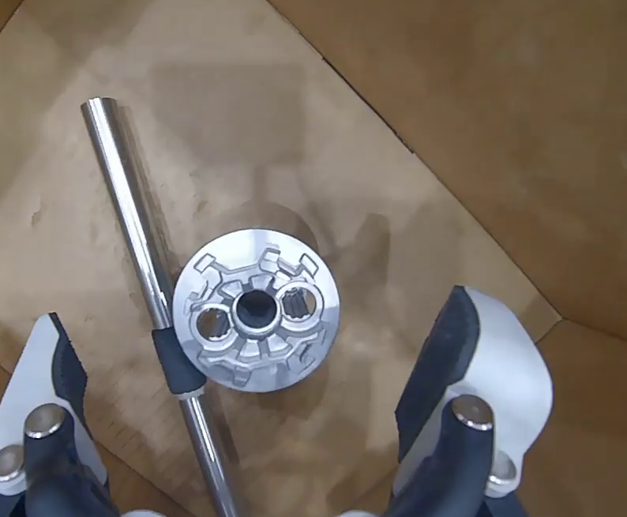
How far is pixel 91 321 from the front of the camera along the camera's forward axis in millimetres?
184

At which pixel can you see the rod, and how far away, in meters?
(133,215), 0.163 meters

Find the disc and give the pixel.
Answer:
(254, 319)

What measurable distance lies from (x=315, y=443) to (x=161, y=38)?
0.219 meters

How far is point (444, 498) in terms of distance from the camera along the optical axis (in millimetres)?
70

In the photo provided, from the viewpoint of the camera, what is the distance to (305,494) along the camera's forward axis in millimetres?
211

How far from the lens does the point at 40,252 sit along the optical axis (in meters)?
0.176

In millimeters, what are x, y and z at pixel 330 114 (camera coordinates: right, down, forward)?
(7, -66, 183)

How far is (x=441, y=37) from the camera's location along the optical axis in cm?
11.7

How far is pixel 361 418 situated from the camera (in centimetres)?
20.7

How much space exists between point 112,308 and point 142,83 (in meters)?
0.111

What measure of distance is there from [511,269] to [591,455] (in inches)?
3.53

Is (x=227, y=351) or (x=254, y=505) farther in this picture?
(x=254, y=505)

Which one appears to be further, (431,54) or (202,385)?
(202,385)

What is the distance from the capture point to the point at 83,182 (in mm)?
176

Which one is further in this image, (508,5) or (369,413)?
(369,413)

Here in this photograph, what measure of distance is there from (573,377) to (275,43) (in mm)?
200

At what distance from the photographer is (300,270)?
0.149 meters

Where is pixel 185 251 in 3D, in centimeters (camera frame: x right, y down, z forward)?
(-6.4, -0.2, 18.4)
